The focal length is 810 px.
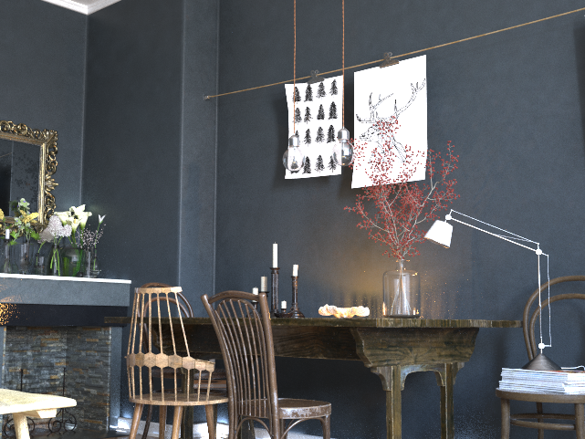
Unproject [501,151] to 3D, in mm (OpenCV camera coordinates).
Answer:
(997, -322, 3929)

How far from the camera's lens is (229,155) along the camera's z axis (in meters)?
5.20

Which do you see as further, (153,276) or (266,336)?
(153,276)

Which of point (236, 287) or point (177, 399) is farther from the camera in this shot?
point (236, 287)

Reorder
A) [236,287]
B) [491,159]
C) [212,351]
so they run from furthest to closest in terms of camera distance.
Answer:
[236,287] > [491,159] > [212,351]

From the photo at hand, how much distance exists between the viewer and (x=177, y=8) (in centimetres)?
523

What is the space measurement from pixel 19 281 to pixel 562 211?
3.01 m

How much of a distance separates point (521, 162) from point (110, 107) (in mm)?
2981

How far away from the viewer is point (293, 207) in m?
4.79

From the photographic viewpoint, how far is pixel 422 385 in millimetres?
4093

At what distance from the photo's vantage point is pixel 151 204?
5209mm

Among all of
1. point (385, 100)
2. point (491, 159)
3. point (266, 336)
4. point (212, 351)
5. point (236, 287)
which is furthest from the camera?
point (236, 287)

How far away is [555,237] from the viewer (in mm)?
3710

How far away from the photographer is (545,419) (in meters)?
3.66

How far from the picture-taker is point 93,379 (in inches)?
208

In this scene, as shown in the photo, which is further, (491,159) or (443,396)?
(491,159)

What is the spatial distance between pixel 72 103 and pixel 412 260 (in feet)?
9.51

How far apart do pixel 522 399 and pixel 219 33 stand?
328 cm

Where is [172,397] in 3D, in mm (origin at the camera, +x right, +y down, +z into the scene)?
(-522, 777, 3502)

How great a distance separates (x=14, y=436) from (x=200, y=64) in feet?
8.51

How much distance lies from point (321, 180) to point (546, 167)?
1334mm

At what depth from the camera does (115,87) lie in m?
5.61

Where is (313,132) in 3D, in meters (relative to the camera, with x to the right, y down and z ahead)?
(0.12, -0.49, 4.61)
